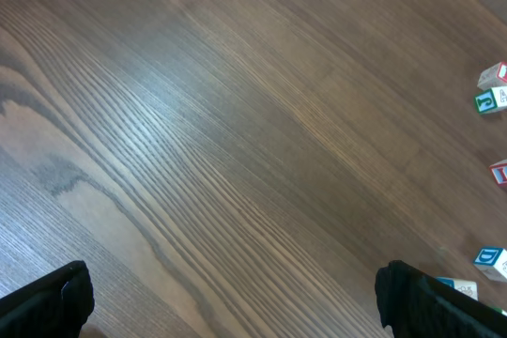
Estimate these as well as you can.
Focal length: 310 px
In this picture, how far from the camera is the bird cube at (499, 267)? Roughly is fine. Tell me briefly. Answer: Estimated at 37 centimetres.
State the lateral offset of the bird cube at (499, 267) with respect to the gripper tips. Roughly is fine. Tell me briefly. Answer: Close to 32 centimetres right.
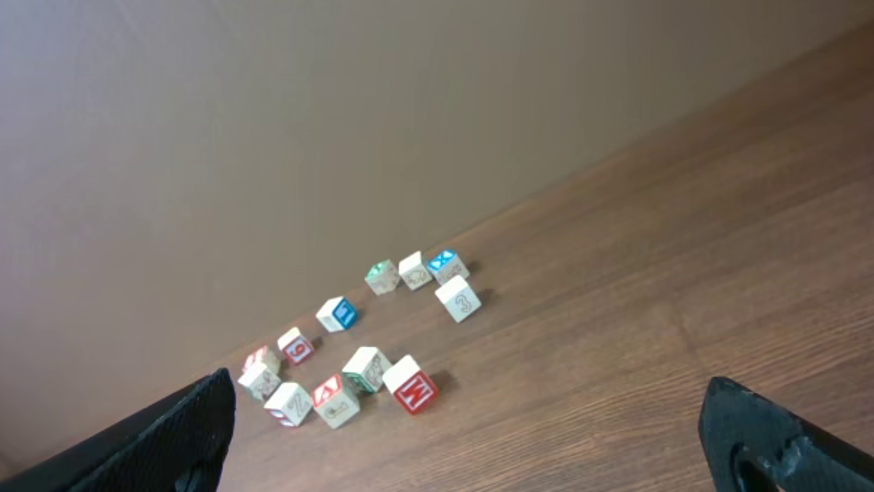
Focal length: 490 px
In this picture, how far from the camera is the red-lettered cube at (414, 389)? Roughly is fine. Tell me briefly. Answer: Estimated at 39 centimetres.
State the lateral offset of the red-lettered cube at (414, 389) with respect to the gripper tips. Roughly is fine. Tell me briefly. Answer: Close to 4 centimetres left.
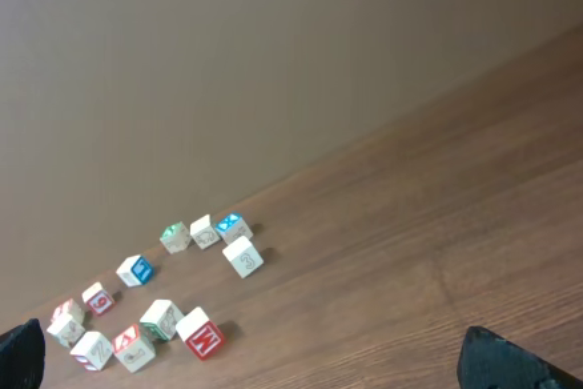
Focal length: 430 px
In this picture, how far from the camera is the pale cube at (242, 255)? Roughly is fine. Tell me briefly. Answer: Estimated at 46 centimetres.
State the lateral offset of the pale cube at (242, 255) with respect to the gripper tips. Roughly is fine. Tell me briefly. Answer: Close to 1 centimetre left.
